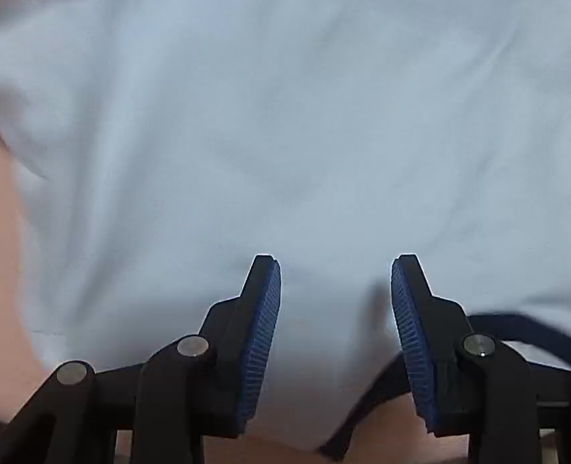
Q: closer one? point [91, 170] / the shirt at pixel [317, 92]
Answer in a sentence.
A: Between point [91, 170] and the shirt at pixel [317, 92], the one closer to the camera is point [91, 170].
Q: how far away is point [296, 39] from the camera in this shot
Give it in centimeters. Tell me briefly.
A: Along the camera's viewing axis, point [296, 39] is 19.4 cm out.
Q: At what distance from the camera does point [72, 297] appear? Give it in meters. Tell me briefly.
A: Measured from the camera, point [72, 297] is 0.145 m away.
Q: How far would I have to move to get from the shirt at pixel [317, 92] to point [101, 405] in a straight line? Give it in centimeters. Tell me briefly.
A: Straight-line distance, the shirt at pixel [317, 92] to point [101, 405]: 16.5 cm.
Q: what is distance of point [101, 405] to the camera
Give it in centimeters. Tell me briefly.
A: Point [101, 405] sits 7.4 cm from the camera.
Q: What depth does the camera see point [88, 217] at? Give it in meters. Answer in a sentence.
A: Seen from the camera, point [88, 217] lies at a depth of 0.151 m.
